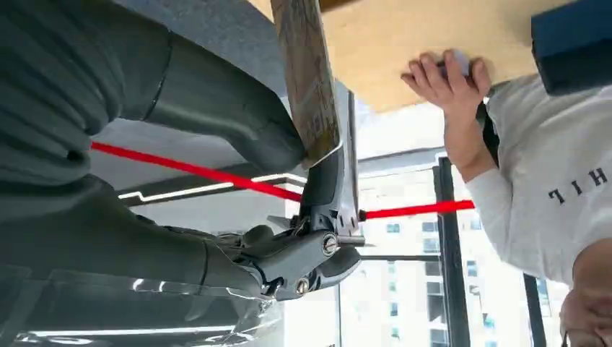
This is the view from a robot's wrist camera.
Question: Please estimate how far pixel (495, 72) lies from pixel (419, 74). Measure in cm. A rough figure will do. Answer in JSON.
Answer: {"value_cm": 14}

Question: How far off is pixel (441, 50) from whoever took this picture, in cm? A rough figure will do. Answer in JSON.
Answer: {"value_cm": 48}

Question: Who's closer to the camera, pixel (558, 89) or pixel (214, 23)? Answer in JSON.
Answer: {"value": "pixel (558, 89)"}

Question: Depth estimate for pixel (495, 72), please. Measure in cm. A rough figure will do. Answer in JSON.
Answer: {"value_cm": 54}

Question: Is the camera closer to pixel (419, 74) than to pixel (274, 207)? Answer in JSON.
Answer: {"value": true}

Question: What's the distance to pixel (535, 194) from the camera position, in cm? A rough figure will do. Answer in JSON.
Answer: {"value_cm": 70}

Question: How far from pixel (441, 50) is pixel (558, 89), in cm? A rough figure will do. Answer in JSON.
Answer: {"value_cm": 18}

